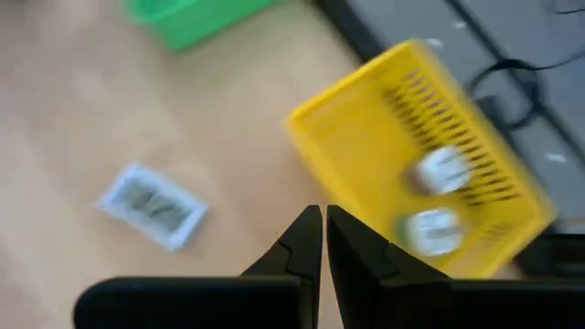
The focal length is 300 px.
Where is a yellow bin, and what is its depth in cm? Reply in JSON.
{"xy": [412, 156], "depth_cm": 24.4}
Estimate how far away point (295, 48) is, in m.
0.252
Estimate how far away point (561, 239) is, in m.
0.251
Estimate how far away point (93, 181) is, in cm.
21.1
